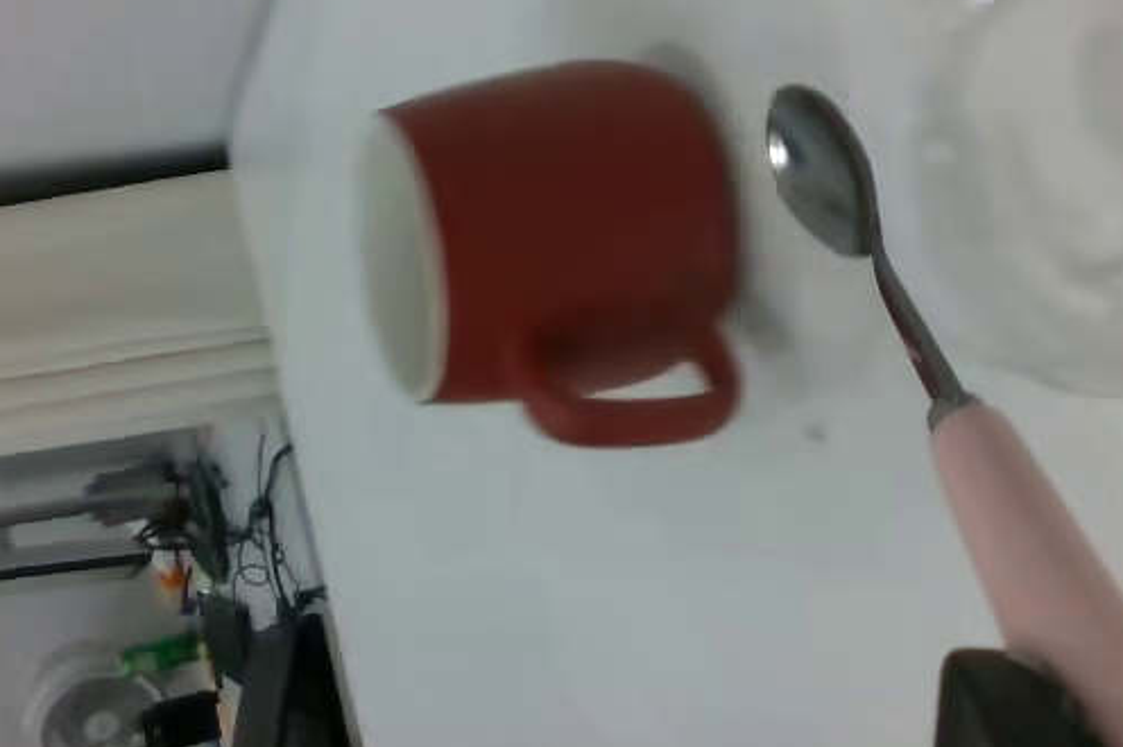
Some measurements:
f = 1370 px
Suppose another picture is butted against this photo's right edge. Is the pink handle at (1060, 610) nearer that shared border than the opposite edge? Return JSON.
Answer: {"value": "yes"}
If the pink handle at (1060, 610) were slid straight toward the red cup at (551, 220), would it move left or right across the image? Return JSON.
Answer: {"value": "left"}
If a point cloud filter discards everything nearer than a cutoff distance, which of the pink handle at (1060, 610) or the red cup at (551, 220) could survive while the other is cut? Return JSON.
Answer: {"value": "the red cup"}
